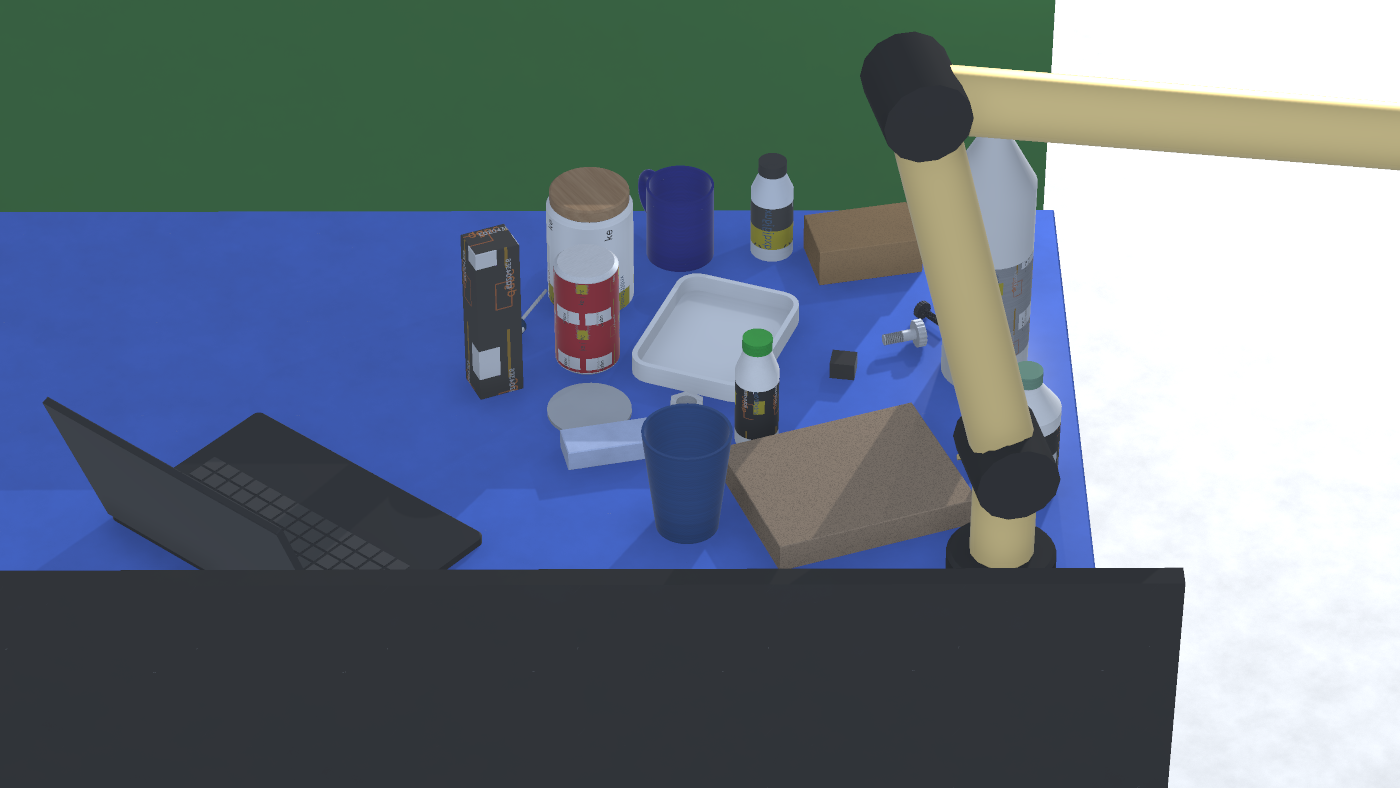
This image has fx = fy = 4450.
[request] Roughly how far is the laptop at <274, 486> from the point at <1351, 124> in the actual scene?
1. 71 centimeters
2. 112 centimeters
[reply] 2
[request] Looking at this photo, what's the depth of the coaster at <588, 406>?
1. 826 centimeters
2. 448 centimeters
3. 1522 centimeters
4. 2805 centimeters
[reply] 2
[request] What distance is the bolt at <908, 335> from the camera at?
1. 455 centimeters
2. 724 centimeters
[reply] 1
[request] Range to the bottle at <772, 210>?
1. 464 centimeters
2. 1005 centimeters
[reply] 1
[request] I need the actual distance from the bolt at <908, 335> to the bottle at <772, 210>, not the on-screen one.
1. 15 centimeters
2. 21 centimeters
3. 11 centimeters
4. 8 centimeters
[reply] 2
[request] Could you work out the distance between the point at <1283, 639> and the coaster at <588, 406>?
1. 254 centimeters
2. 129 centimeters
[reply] 2
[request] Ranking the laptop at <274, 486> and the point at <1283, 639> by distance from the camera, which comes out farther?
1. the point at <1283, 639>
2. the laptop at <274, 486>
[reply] 1
